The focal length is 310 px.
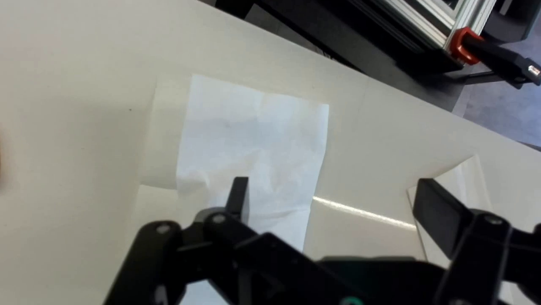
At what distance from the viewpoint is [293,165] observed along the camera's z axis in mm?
230

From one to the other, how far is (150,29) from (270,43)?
7.8 cm

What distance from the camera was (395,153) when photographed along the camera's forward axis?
0.256 meters

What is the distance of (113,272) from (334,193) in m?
0.164

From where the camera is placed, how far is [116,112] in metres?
0.193

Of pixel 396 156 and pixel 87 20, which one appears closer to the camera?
pixel 87 20

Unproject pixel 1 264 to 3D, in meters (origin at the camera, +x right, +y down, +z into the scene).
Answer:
(-0.159, 0.065, 0.183)

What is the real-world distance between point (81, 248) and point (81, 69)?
4.31 inches

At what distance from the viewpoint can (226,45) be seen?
0.209m

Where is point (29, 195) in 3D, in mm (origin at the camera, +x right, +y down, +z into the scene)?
(-143, 25, 183)

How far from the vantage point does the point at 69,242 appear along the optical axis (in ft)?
0.630

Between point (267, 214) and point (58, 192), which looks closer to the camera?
point (58, 192)

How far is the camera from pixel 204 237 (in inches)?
4.38

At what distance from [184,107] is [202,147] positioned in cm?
2.9

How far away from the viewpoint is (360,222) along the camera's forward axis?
0.252 m

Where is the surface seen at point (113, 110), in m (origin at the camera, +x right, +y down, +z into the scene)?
(-0.098, -0.027, 0.192)

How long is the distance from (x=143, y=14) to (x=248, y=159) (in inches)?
4.46

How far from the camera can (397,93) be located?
0.825ft

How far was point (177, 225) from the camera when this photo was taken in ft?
0.362

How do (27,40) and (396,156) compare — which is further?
(396,156)

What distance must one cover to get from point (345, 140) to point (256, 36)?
101mm
